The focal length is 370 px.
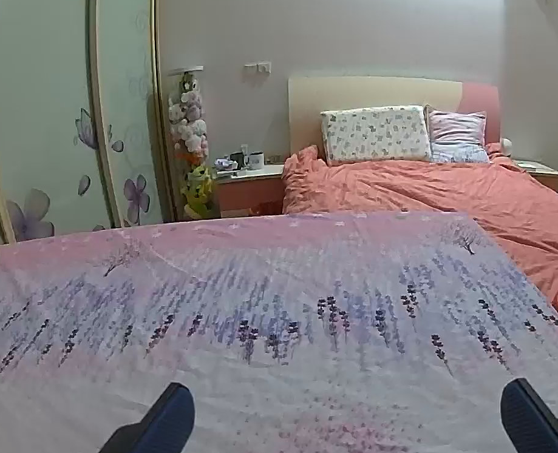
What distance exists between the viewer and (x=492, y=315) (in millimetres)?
351

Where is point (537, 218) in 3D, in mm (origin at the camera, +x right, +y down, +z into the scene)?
(1064, -72, 1294)

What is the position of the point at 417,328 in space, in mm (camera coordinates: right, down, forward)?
(139, 102, 348)

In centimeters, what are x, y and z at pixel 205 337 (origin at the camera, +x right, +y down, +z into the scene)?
(-7.9, 11.3, 37.4)

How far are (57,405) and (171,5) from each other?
8.395 ft

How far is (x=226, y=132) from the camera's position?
8.054ft

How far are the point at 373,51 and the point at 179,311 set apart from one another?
2337 millimetres

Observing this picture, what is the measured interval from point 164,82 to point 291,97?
0.859 m

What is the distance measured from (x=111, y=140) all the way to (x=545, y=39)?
3017 mm

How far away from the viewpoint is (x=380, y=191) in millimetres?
1694

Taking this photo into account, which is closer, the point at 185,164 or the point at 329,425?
the point at 329,425

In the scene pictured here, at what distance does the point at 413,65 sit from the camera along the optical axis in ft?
7.426

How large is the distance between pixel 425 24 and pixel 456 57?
1.074 feet

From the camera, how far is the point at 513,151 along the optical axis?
2423 mm

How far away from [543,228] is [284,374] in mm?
1339

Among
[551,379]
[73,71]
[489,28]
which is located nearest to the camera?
[551,379]

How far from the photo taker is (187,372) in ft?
1.067

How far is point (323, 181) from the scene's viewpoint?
183.3 cm

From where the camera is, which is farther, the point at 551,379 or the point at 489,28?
the point at 489,28

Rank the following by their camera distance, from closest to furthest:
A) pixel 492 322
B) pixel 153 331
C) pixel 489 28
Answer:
pixel 492 322 < pixel 153 331 < pixel 489 28

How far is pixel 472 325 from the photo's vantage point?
339 mm

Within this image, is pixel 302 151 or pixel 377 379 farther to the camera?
pixel 302 151

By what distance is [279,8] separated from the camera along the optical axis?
2.166 m
